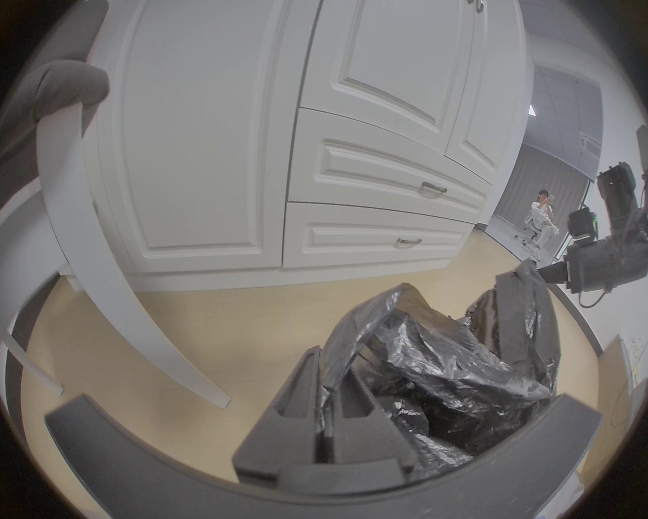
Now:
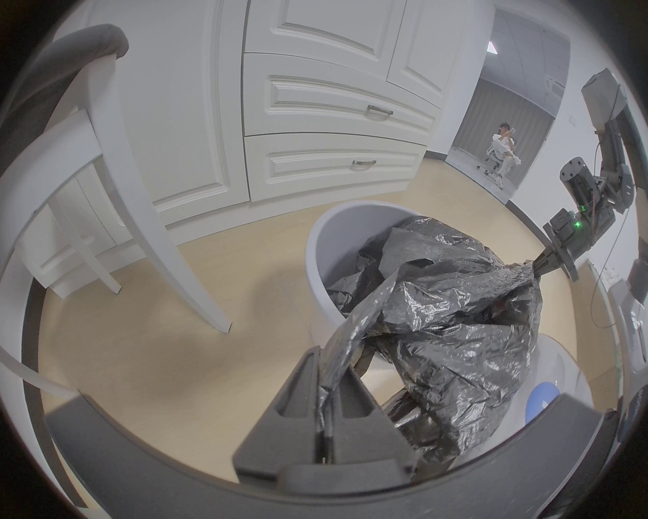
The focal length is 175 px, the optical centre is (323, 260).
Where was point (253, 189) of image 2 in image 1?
[287, 255]
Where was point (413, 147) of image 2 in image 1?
[461, 226]
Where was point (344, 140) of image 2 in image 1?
[392, 216]
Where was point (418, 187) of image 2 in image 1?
[458, 264]
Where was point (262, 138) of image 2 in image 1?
[305, 206]
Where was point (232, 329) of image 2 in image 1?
[230, 405]
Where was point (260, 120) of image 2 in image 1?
[306, 186]
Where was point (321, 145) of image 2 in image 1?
[368, 220]
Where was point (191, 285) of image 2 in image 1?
[192, 380]
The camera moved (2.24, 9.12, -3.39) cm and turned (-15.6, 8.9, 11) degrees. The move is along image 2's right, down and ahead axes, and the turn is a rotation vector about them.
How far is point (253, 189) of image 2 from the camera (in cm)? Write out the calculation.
Match in image 1: (287, 255)
Lens distortion: too large to triangulate
Depth ≈ 43.8 cm
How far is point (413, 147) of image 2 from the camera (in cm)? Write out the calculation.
Match in image 1: (461, 226)
Lens distortion: too large to triangulate
Depth ≈ 62.0 cm
